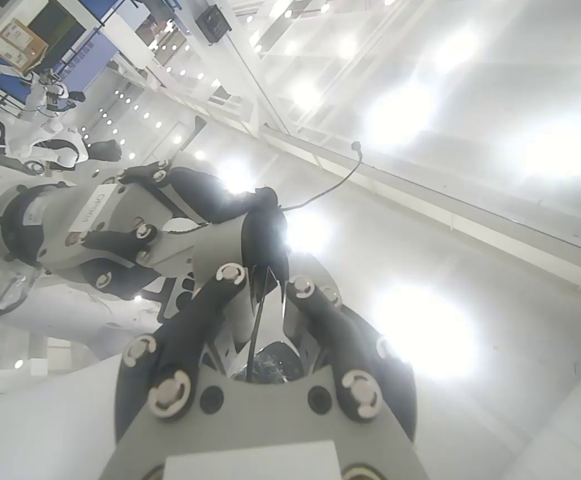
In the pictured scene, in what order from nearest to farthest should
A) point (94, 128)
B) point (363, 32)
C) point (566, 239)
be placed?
point (566, 239) < point (363, 32) < point (94, 128)

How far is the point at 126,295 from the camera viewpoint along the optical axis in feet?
0.44

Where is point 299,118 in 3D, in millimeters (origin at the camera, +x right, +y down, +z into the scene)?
(184, -2779, 5511)

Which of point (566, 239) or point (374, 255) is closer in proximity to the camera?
point (566, 239)

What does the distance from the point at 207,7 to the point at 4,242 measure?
5.99 meters

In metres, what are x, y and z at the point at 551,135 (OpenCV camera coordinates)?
(2.911, -1.192, 2.971)

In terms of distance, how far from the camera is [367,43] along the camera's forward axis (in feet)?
14.92

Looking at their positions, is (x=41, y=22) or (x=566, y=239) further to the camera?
(x=566, y=239)

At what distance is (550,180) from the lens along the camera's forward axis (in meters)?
2.96

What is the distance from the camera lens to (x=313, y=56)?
5.39 meters

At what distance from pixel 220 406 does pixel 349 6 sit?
721.7 centimetres

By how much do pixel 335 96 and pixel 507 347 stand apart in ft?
15.31

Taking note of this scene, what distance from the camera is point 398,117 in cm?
402.9

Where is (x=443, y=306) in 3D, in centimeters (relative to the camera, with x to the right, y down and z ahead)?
(199.4, 85.3, 354.8)

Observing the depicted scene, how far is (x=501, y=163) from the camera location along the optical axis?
3.23 metres

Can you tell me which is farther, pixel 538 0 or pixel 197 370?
pixel 538 0

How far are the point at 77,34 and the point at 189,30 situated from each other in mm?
3199

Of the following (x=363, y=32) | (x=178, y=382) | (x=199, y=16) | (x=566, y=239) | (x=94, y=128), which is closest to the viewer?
(x=178, y=382)

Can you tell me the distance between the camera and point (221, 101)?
18.497ft

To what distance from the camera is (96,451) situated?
0.953 ft

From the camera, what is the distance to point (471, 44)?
11.787ft

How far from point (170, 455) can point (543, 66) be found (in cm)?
477.4

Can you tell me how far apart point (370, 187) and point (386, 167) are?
393 millimetres
